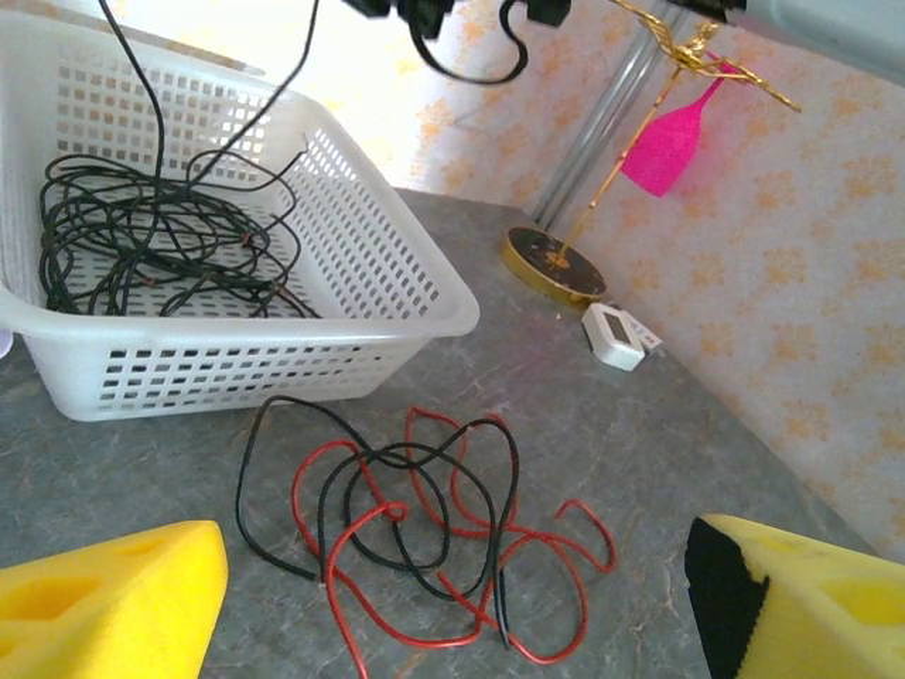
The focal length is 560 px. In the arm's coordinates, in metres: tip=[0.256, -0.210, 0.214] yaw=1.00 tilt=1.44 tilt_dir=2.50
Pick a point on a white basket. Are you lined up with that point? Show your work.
White basket: at (388, 293)
Going straight down, the gripper lands: below the picture
Gap right in the picture ≈ 0.012 m
Gap up in the picture ≈ 0.309 m
Picture right, in the arm's axes = (cos(yaw), sin(yaw)) = (cos(1.00), sin(1.00)) = (0.540, 0.841)
Picture up, in the arm's axes = (-sin(yaw), cos(yaw)) = (-0.841, 0.540)
Move = gap right * picture right + gap up * picture up = 0.012 * (0.540, 0.841) + 0.309 * (-0.841, 0.540) = (-0.253, 0.177) m
New position = tip + move = (0.256, -0.210) + (-0.253, 0.177) = (0.003, -0.033) m
Distance to move = sqrt((-0.253)^2 + 0.177^2) = 0.309 m
Lined up (within 0.02 m)? 0.309 >= 0.02, so no
